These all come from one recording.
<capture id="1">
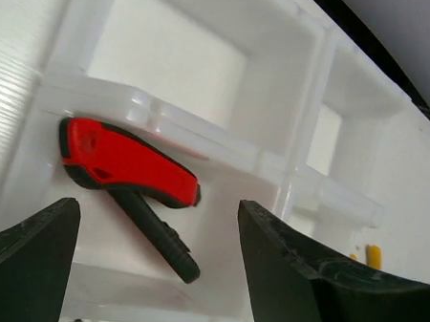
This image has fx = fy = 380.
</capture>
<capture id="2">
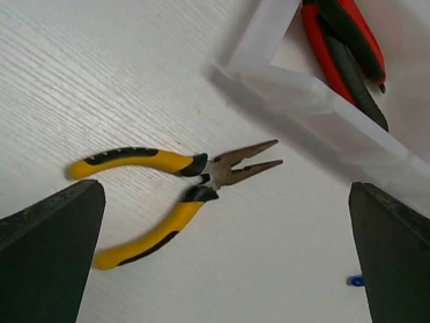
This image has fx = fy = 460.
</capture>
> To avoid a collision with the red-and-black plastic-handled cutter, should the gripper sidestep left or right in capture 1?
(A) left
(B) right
B
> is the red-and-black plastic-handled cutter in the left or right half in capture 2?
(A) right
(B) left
A
